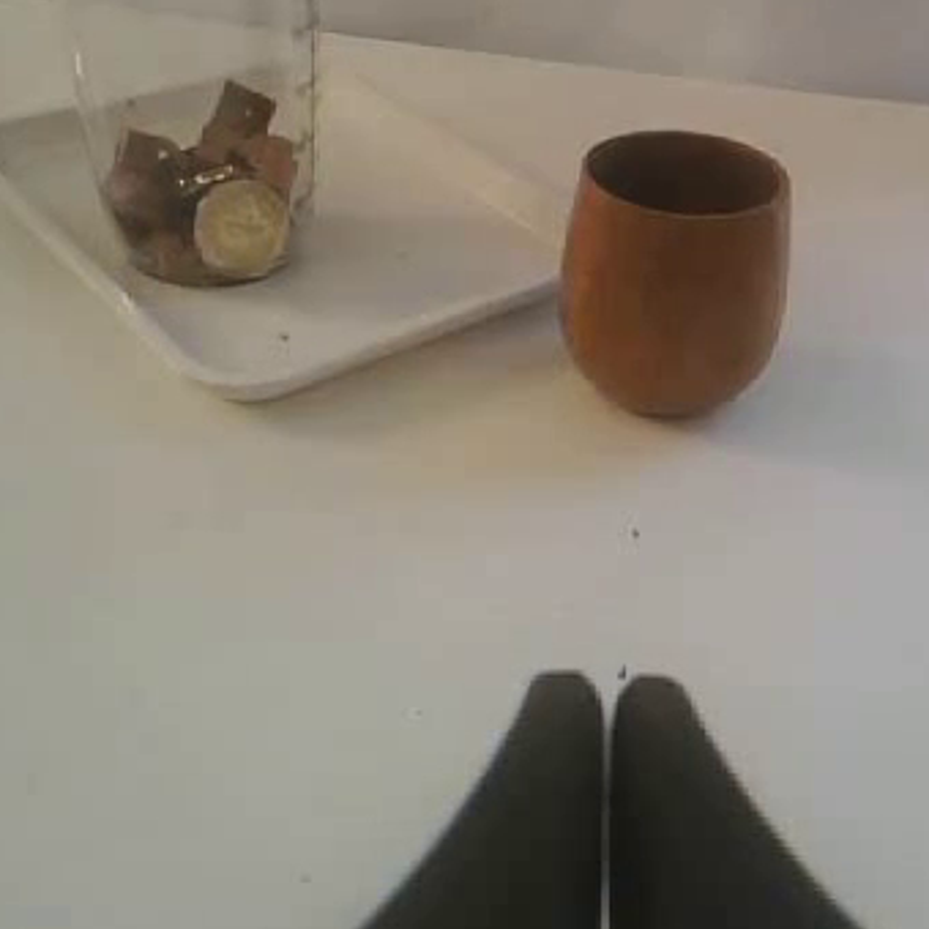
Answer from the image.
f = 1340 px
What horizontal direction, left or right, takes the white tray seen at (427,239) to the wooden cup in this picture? Right
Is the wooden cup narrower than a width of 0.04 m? No
